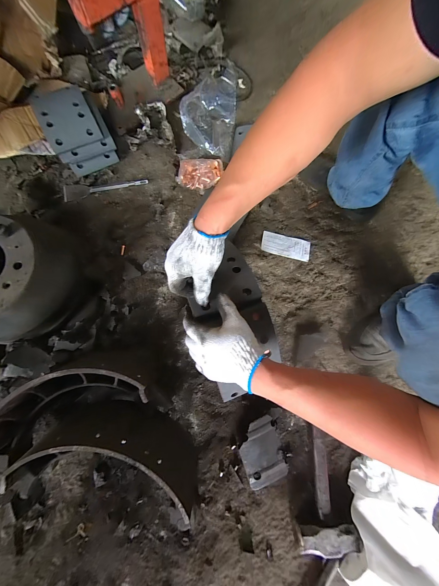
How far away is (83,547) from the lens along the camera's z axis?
0.427 meters

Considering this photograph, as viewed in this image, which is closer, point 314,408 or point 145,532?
point 314,408

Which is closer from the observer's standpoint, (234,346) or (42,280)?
(234,346)

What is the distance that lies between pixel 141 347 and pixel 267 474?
1.317ft

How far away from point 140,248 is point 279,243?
1.281 ft

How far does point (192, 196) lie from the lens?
62.3 centimetres

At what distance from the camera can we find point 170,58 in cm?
74.9

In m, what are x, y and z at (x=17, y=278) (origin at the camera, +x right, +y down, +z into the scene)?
(-0.403, -0.028, 0.422)

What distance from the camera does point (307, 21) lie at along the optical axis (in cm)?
79.0

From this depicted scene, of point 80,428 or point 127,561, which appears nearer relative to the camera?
point 80,428

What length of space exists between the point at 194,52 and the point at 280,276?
0.826 metres

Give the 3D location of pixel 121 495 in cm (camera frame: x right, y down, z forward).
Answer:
(-20.7, 42.7, 44.6)

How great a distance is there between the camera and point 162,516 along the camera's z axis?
1.462 ft

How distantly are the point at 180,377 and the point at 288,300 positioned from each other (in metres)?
0.342

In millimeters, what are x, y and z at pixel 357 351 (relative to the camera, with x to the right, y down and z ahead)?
(338, 143, 517)

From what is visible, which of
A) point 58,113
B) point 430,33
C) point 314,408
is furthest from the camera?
point 58,113

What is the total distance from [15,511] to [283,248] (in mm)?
849

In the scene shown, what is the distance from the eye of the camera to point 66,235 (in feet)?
1.789

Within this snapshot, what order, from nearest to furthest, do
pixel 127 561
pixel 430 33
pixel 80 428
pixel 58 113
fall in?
pixel 430 33 → pixel 80 428 → pixel 127 561 → pixel 58 113

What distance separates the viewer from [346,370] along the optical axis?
0.538 meters

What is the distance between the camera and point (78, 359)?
491mm

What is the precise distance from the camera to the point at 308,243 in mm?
603

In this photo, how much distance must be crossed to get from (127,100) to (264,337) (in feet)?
2.705
